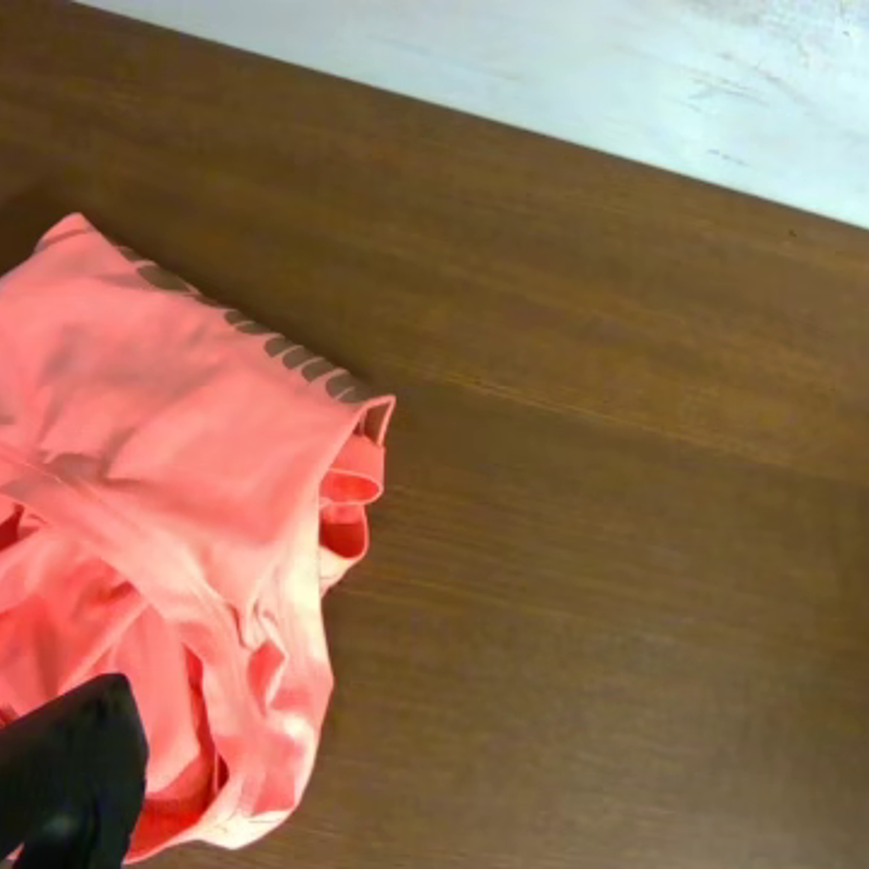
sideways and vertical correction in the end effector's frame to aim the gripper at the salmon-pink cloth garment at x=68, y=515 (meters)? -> 0.167 meters to the left, 0.078 meters down
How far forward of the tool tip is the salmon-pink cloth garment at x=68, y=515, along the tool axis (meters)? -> 0.171 meters
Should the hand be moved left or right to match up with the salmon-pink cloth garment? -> left
